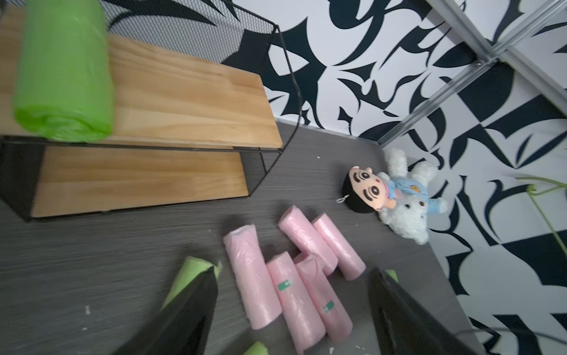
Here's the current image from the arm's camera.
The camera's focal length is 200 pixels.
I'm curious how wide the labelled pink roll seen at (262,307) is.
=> About 2.0 inches across.
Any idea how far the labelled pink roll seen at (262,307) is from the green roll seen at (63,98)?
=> Estimated: 12.3 inches.
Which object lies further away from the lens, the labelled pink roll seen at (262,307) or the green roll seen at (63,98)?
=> The labelled pink roll, it's more distant.
